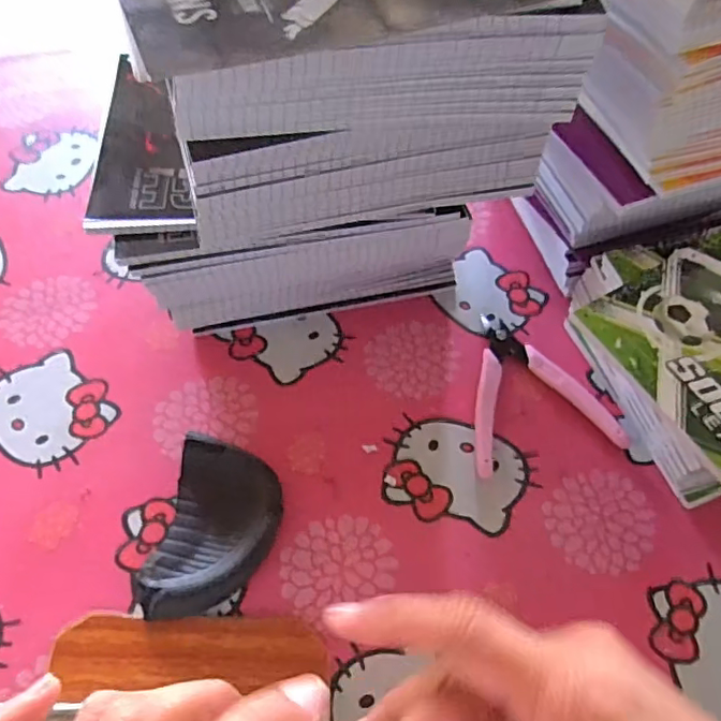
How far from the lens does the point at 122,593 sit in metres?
0.345

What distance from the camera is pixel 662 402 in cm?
32.7

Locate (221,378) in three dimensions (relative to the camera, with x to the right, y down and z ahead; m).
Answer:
(-0.096, 0.012, 0.418)

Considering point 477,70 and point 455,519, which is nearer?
point 477,70

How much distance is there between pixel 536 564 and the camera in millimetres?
358

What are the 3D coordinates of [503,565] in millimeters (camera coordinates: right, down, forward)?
(84, 121, 357)

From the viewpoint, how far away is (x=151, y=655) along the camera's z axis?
324 mm

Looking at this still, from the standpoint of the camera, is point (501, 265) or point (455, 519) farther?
point (501, 265)

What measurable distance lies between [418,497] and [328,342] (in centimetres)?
12.8

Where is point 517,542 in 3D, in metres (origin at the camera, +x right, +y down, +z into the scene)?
(0.094, 0.109, 0.365)

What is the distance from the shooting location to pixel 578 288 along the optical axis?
42.7 centimetres

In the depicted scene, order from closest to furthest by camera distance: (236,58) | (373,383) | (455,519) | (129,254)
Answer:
(236,58) < (129,254) < (455,519) < (373,383)

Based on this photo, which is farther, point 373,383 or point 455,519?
point 373,383

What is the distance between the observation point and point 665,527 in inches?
14.64

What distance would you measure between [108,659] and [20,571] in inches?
3.09

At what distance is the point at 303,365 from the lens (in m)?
0.424

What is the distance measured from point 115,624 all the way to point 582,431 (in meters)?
0.305

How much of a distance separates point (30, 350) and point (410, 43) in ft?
1.077

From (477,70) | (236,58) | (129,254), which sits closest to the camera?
(236,58)

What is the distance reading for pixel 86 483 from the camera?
1.241ft

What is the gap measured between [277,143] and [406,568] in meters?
0.245

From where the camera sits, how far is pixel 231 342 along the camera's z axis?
0.433 m

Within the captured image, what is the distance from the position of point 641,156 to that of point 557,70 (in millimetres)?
93
